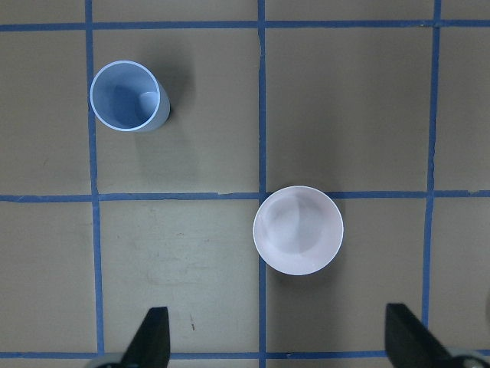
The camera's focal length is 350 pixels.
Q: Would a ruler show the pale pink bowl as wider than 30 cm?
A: Nope
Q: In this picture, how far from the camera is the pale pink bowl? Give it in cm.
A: 50.8 cm
